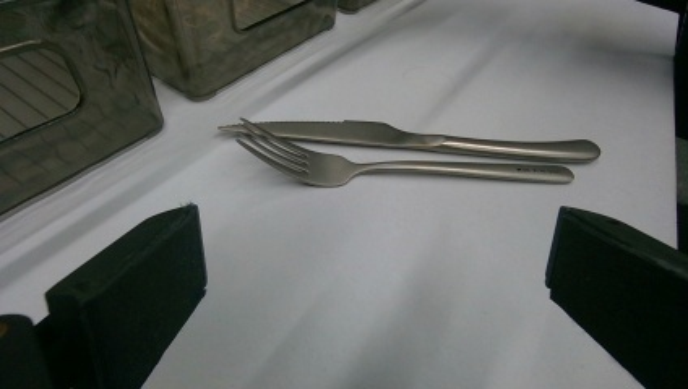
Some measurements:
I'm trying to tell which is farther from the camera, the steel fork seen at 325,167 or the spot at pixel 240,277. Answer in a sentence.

Of the steel fork seen at 325,167 and the spot at pixel 240,277, the one farther from the camera is the steel fork seen at 325,167.

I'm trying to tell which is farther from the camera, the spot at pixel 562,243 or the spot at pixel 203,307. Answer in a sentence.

Of the spot at pixel 562,243 and the spot at pixel 203,307, the one farther from the camera is the spot at pixel 203,307.

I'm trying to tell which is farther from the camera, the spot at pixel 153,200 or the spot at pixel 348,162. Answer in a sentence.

Of the spot at pixel 153,200 and the spot at pixel 348,162, the one farther from the camera is the spot at pixel 348,162.

